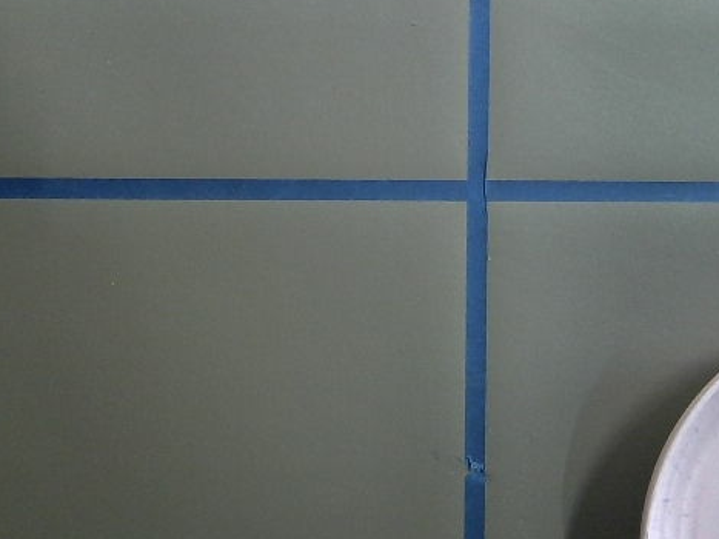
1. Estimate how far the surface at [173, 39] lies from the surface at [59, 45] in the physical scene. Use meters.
Somewhere around 0.054 meters.
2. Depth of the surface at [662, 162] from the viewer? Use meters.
Maybe 0.352 meters.
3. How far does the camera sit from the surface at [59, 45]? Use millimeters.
It's 331 millimeters away.
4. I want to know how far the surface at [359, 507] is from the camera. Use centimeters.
Close to 35.2 centimeters.
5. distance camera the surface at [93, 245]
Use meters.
Somewhere near 0.337 meters.
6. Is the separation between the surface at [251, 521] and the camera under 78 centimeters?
Yep
